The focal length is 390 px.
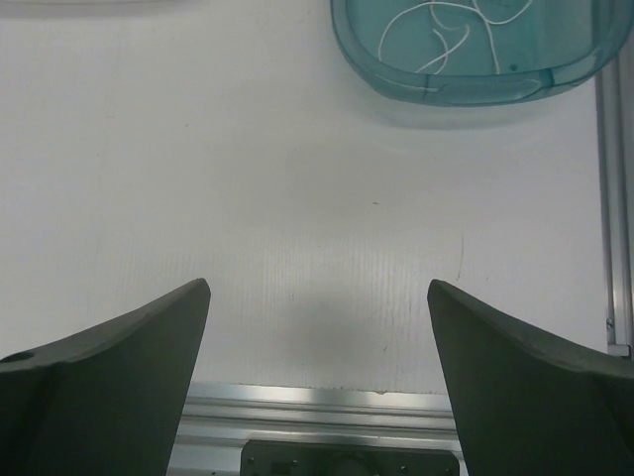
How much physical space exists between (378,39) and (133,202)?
308mm

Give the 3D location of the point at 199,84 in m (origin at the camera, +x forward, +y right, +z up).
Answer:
(0.411, -0.127, 0.169)

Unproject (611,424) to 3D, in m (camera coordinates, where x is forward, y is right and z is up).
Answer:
(0.056, 0.043, -0.027)

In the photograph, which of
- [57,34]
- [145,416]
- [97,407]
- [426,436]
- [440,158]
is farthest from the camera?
[57,34]

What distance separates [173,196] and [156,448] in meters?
0.329

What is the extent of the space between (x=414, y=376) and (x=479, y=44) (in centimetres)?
34.4

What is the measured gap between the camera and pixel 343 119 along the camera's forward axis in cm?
40.0

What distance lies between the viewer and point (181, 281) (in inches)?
15.25

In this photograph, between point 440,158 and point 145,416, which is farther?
point 440,158

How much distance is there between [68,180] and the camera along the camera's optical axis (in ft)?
1.325

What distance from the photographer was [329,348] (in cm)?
37.5

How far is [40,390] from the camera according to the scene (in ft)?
0.198

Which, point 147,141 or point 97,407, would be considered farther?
point 147,141

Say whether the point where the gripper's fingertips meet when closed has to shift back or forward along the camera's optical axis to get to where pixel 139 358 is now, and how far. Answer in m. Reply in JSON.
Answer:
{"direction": "back", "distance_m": 0.057}

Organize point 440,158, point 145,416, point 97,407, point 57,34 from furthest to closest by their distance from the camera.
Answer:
point 57,34 > point 440,158 > point 145,416 > point 97,407

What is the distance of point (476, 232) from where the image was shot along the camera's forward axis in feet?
1.252

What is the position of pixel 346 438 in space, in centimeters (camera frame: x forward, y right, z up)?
(36.2, 2.6, -18.4)

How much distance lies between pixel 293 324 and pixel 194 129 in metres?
0.227

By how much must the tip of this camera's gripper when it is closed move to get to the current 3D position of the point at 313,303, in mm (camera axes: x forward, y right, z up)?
(230, -3, -42)

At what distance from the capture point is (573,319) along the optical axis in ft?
1.209

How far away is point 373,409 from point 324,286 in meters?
0.126

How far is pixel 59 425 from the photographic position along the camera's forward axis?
0.065 meters

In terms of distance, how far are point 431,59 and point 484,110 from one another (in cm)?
7.6

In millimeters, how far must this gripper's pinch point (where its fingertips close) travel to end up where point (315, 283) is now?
234

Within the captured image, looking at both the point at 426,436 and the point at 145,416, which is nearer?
the point at 145,416

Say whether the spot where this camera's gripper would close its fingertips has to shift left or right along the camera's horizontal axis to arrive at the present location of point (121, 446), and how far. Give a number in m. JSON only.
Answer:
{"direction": "left", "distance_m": 0.042}

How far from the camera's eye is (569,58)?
36.2cm
